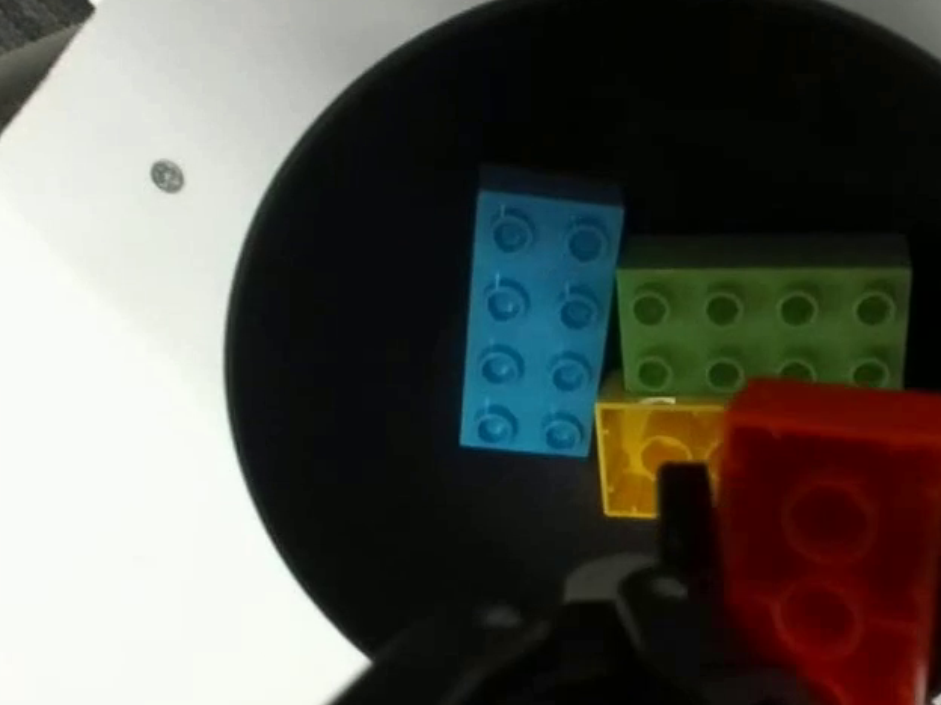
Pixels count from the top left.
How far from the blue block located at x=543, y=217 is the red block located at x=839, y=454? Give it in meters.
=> 0.100
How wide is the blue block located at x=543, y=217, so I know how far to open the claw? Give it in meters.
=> 0.031
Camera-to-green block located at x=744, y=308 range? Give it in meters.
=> 0.235
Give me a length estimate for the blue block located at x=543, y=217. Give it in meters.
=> 0.063
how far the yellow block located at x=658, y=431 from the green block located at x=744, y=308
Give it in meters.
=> 0.034
